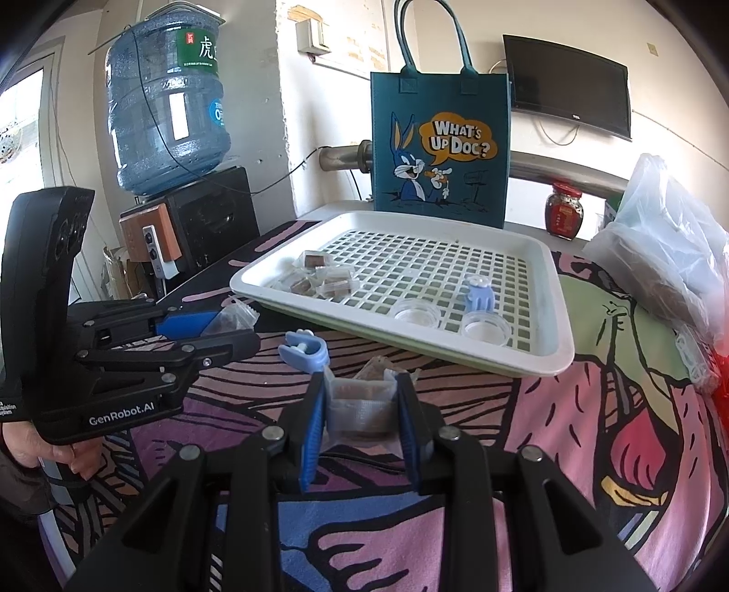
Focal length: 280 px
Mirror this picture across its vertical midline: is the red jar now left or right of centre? left
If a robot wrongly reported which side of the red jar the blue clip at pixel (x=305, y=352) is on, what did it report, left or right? right
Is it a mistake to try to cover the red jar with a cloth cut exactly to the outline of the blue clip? yes
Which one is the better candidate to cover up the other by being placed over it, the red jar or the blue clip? the red jar
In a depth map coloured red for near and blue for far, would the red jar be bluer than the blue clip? yes
